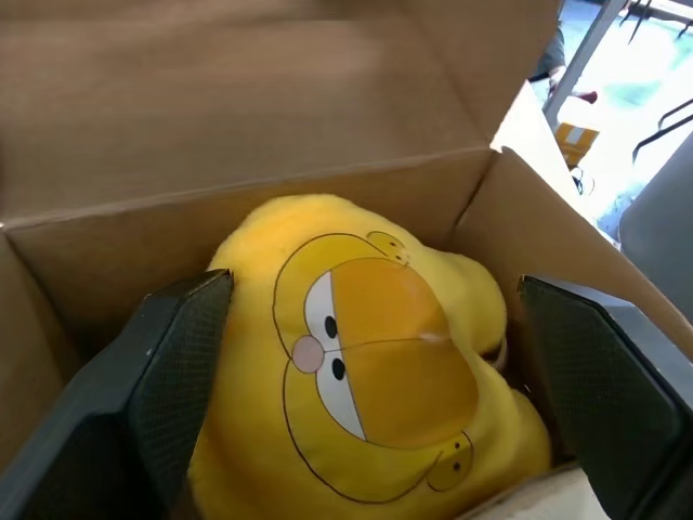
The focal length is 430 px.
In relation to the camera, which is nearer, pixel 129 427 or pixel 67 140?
pixel 129 427

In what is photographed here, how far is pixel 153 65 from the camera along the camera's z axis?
0.480 feet

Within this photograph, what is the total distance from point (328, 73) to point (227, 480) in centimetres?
14.1

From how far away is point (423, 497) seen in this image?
10.3 centimetres

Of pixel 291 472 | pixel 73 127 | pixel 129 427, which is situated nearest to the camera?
pixel 129 427

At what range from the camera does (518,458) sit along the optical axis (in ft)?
0.39

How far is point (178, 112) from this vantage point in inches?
5.51

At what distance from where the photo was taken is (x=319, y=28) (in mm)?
172

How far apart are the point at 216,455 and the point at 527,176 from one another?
0.467 ft

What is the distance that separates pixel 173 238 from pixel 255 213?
1.18 inches

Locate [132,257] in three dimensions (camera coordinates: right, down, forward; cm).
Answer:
(-6.7, -0.1, 13.3)

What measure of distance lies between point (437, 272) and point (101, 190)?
0.336 feet

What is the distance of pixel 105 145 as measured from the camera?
5.04 inches

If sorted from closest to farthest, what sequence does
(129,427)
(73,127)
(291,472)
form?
(129,427) → (291,472) → (73,127)

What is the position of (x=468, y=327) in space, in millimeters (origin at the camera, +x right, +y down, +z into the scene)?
(38, 21, 133)

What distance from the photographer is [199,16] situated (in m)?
0.16

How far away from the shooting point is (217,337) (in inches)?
3.57

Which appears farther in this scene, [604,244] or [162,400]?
[604,244]

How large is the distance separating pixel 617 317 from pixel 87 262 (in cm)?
13.7

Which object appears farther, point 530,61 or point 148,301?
point 530,61

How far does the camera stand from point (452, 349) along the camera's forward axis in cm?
11.7

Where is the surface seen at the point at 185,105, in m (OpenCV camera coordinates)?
(-0.054, -0.052, 0.142)

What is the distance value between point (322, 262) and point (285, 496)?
0.187 ft
